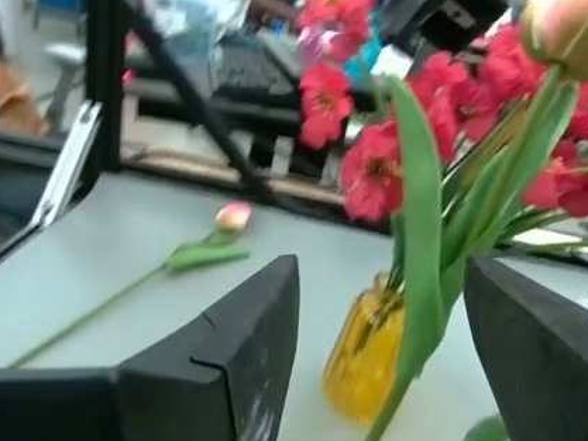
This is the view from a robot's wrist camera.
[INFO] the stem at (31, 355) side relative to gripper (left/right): left
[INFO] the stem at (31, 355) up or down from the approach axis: down
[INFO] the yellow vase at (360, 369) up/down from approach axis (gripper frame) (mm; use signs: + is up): -185
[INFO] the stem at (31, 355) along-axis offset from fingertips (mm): 174
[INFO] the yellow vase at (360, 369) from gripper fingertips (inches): 10.1
